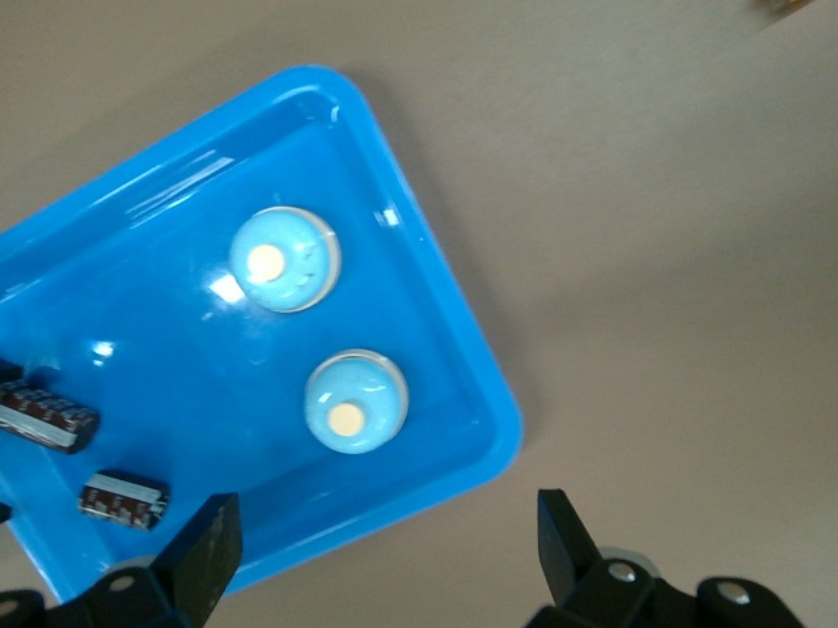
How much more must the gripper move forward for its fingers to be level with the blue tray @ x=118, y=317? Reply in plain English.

Along the tool axis, the blue tray @ x=118, y=317 sits beyond the tool tip by 175 millimeters.

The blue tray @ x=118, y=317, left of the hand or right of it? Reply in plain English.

In this image, the blue tray @ x=118, y=317 sits on the gripper's left.

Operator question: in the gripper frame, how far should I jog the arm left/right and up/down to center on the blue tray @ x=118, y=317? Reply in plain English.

The in-plane displacement from the gripper axis to the blue tray @ x=118, y=317 amounts to 187 millimeters to the left and 39 millimeters up.

